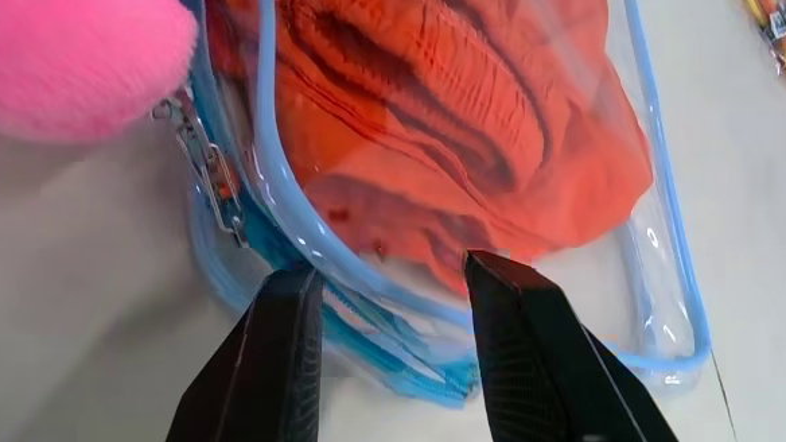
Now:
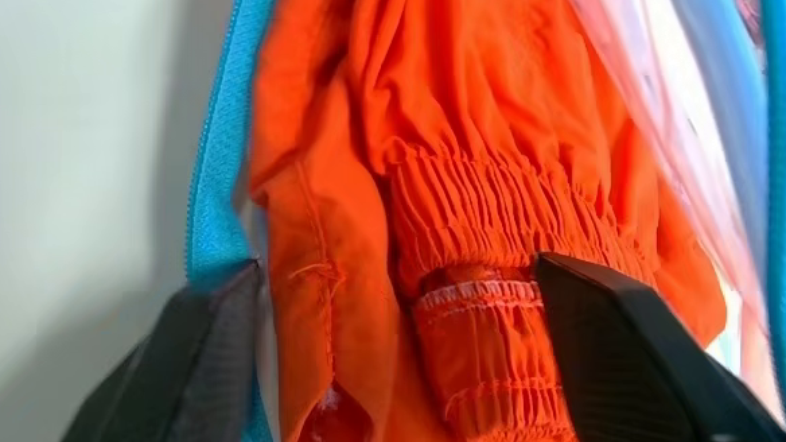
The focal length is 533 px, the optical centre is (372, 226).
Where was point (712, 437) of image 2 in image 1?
on the gripper
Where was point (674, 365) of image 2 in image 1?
on the gripper
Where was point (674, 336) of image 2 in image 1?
on the gripper
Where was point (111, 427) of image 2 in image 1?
on the gripper
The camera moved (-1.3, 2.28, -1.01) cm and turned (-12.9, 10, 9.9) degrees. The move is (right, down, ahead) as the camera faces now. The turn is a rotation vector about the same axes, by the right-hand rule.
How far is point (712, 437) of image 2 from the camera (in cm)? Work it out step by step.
In image 1: it moves with the camera, so can't triangulate
Depth by eye ≈ 5.8 cm
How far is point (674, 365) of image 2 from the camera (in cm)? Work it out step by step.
In image 1: it moves with the camera, so can't triangulate
Depth by eye ≈ 6.4 cm
